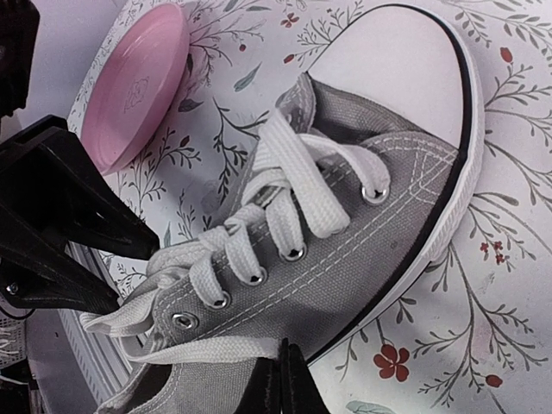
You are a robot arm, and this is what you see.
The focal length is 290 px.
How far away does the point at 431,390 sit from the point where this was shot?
I'd say 100 mm.

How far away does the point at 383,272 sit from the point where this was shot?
I'd say 95 mm.

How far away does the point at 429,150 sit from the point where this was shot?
I'd say 85 mm.

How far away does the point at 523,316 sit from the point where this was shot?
I'd say 85 mm.

